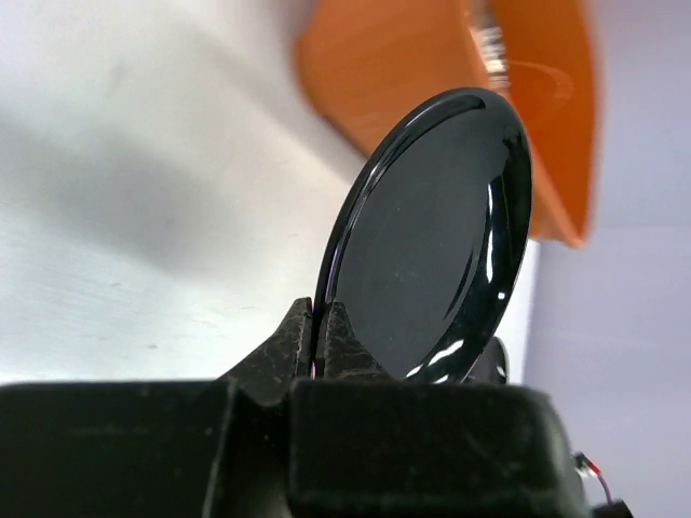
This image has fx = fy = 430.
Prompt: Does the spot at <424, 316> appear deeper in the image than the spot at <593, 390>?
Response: no

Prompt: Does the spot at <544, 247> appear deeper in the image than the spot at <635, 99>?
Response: yes

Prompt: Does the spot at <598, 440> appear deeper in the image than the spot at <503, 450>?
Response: yes

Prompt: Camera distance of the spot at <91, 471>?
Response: About 3.1 centimeters.

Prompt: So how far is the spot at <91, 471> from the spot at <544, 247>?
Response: That's roughly 105.1 centimeters.

